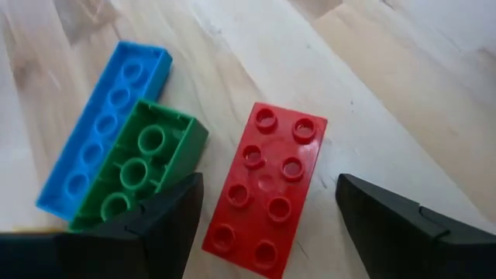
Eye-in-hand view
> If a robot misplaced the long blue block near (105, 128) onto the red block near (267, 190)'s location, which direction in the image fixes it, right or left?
Left.
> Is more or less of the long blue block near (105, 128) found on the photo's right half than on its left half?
Less.
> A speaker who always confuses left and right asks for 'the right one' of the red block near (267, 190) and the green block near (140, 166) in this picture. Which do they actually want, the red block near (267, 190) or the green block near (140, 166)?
The green block.
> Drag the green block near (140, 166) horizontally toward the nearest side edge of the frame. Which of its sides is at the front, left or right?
Left.
